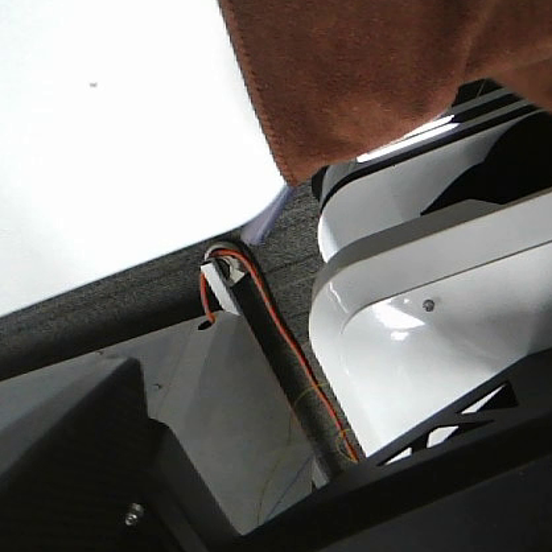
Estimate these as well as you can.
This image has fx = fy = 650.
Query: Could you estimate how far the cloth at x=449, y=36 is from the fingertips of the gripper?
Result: about 0.155m
